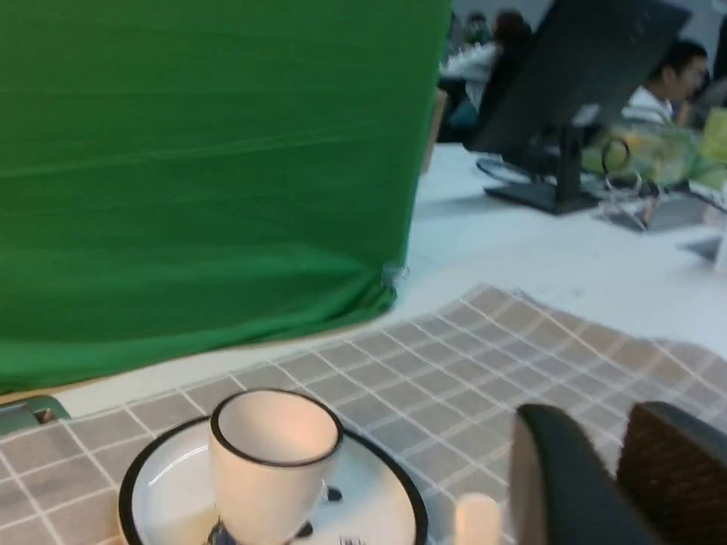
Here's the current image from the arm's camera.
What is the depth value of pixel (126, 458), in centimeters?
about 45.7 cm
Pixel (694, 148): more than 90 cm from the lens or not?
yep
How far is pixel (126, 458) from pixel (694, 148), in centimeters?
about 174.6 cm
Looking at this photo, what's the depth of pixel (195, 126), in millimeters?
about 529 mm
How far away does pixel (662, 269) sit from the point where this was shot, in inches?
about 44.5 in
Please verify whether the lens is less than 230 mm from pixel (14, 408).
nope
